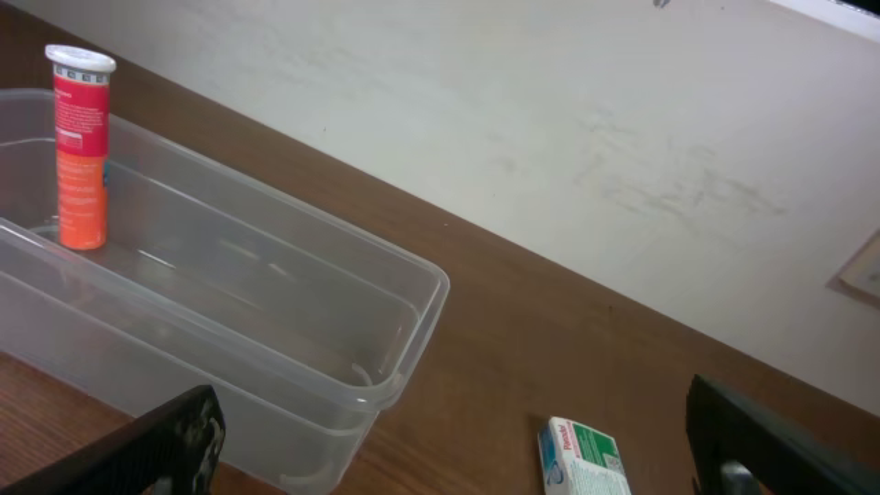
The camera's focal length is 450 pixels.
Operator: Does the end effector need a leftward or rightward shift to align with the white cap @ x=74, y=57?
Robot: Left.
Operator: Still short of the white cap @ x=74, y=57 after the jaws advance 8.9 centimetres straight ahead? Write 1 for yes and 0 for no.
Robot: 1
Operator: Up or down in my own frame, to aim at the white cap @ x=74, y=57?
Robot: Up.
